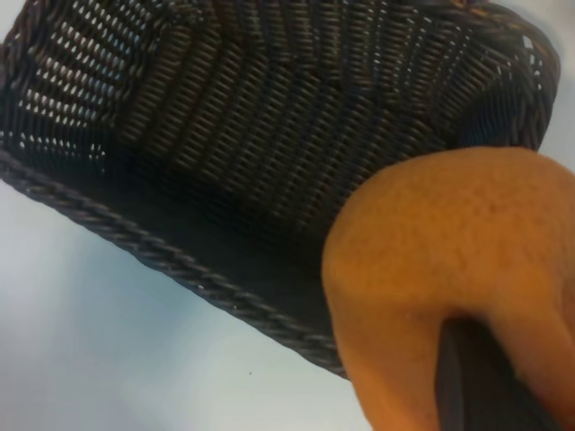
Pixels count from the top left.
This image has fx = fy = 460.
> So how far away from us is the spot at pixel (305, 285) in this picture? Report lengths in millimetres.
295 mm.
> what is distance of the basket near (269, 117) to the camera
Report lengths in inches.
13.9 in or so.
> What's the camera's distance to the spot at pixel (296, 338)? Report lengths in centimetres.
Approximately 22.4 cm.
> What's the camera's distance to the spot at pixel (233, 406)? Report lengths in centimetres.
I'd estimate 32.7 cm.
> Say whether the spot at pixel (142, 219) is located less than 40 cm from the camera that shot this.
yes
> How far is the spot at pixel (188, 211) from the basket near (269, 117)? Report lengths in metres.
Estimated: 0.094 m.
